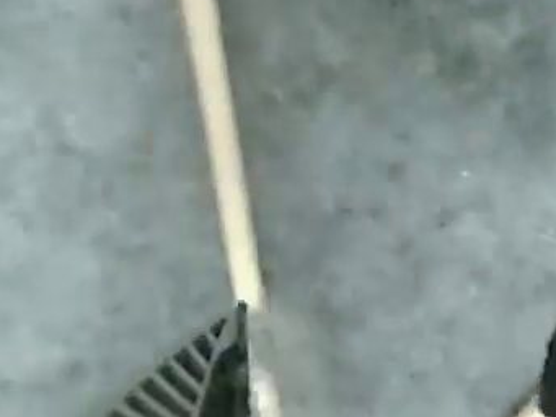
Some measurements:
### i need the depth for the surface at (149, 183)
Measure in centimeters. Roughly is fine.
15

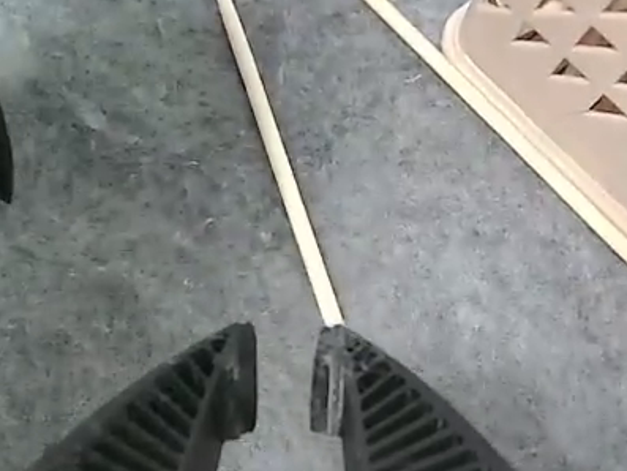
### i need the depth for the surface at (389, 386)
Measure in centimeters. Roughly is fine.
12

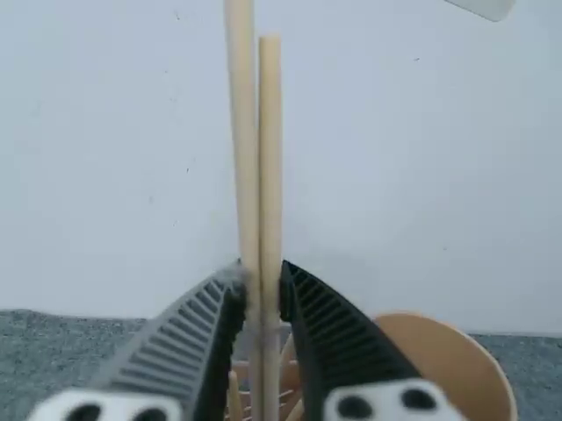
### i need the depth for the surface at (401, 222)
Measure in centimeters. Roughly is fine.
37

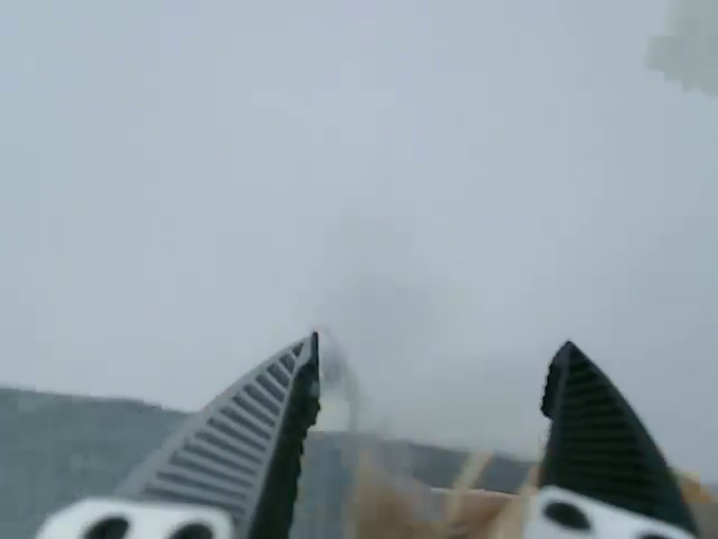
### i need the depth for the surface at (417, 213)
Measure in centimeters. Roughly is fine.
33

